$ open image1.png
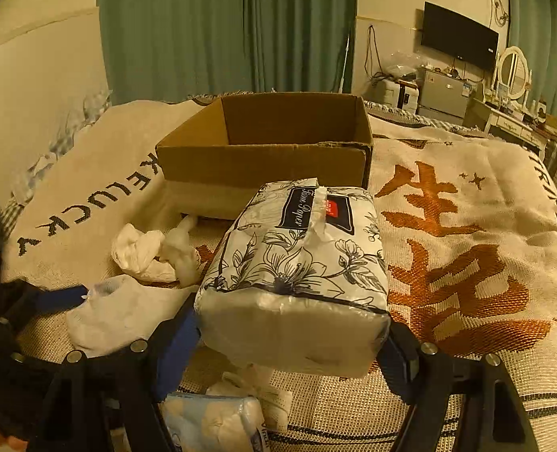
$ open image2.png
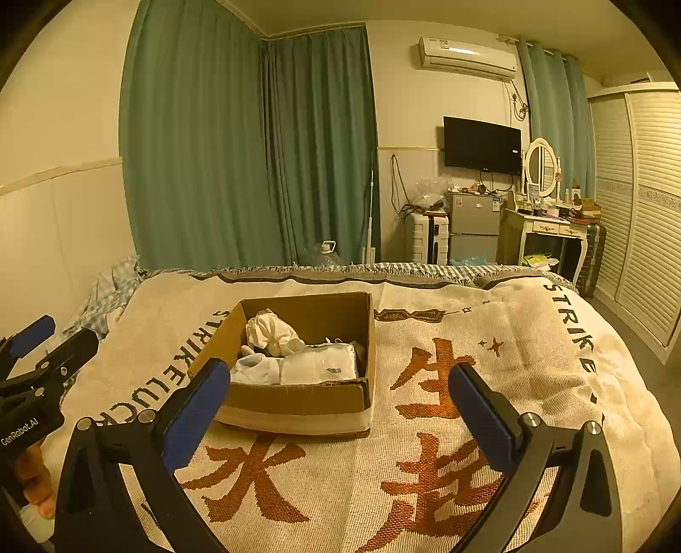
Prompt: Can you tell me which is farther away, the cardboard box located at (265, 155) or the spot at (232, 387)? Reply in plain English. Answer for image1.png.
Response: Of the two, the cardboard box located at (265, 155) and the spot at (232, 387), the farther is the cardboard box located at (265, 155).

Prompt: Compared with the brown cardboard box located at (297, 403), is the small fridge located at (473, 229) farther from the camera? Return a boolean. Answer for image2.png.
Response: True

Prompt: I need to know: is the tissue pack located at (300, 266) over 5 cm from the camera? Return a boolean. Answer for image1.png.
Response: True

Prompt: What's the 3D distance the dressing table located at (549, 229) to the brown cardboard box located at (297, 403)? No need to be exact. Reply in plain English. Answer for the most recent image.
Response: The brown cardboard box located at (297, 403) lies at a distance from the dressing table located at (549, 229) of about 214 cm.

